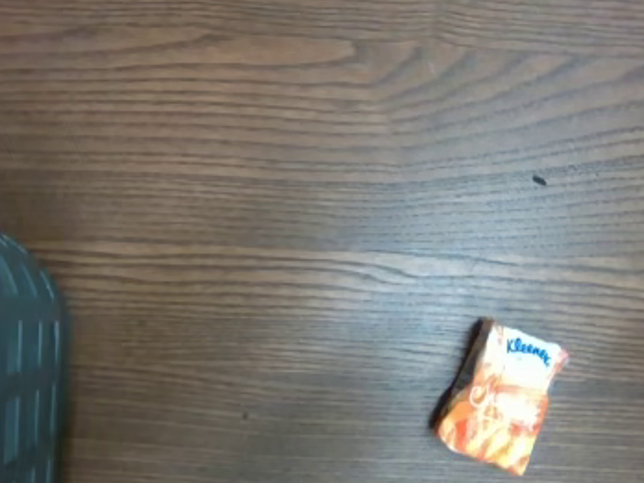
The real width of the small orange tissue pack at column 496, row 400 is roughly 4.9cm.
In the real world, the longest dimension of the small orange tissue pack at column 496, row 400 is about 7.2cm.
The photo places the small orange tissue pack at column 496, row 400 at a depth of 32.3cm.
